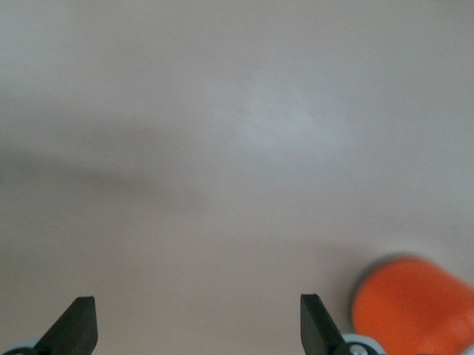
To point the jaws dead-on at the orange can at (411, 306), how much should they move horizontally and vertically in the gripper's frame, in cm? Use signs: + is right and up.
[26.6, -15.0]
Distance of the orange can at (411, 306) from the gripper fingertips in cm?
41.1
